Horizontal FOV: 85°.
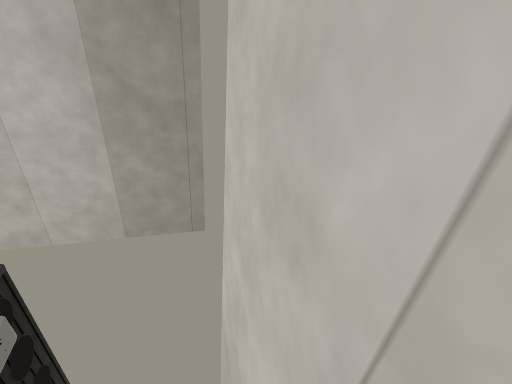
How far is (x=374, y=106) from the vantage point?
132 millimetres

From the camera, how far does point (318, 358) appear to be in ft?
0.69

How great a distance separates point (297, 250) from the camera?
0.776 feet

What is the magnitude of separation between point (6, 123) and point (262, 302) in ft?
6.27

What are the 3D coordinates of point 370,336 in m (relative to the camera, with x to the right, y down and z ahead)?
(0.060, 0.076, 0.146)

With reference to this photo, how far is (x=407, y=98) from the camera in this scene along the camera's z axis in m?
0.11

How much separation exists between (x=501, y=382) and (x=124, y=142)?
1.94 meters

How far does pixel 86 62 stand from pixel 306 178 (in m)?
1.74

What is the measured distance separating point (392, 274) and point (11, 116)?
2053 millimetres

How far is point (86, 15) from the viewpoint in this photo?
4.559 ft

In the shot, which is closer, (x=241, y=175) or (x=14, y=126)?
(x=241, y=175)

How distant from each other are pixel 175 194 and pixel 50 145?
0.80m

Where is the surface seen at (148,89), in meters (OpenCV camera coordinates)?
(-0.635, -0.605, 1.635)

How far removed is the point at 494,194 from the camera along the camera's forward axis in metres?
0.08

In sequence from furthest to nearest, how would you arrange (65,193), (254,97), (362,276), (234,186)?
(65,193), (234,186), (254,97), (362,276)

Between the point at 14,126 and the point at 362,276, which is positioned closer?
the point at 362,276

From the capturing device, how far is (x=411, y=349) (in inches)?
4.68

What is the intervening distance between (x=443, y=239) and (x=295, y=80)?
0.530 ft

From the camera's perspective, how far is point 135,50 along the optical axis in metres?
1.52

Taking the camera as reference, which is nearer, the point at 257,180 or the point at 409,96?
the point at 409,96

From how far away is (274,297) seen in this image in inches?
12.26

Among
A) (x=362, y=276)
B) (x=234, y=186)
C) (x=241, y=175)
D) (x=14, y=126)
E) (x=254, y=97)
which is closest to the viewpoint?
(x=362, y=276)

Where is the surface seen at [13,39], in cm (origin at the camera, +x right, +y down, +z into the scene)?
(-120.0, -75.5, 137.0)
